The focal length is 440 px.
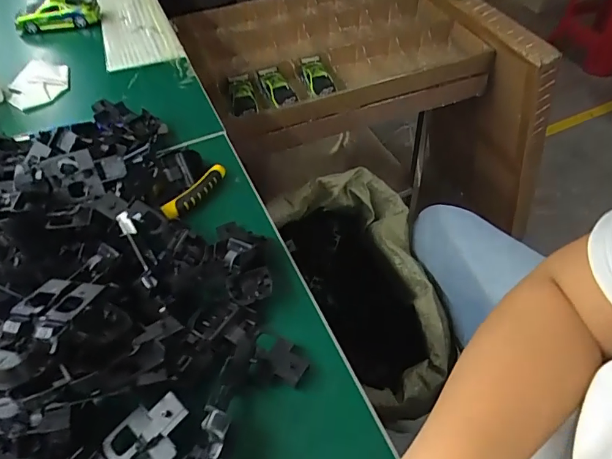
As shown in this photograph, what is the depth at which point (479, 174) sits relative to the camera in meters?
1.374

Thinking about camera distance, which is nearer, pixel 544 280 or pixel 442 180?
pixel 544 280

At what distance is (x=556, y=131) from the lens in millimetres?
1667

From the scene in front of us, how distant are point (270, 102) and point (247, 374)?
1.994 ft

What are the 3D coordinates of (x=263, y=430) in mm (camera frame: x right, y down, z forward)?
(-31, 146, 321)

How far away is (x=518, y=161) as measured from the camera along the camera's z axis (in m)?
1.324

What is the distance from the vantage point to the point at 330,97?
2.695 ft

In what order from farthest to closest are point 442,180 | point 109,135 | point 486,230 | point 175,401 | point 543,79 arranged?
point 442,180 → point 543,79 → point 486,230 → point 109,135 → point 175,401

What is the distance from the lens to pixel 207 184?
464 millimetres

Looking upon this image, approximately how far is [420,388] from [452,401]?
0.302 meters

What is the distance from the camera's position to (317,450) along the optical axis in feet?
1.026

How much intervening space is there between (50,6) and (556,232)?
138.4 centimetres

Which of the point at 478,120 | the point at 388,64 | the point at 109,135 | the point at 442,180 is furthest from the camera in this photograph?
the point at 442,180

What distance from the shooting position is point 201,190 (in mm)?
460

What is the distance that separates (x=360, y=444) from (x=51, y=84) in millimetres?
587

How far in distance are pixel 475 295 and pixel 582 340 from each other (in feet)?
1.071

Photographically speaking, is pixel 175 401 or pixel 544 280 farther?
pixel 544 280

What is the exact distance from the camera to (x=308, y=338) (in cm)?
36.6

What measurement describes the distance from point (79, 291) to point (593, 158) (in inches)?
65.15

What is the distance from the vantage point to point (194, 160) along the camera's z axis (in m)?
0.474

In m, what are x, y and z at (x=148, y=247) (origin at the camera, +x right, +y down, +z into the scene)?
(-0.131, 0.015, 0.372)

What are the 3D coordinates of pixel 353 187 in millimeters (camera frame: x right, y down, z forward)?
(84, -74, 771)

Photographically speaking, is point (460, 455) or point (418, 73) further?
point (418, 73)
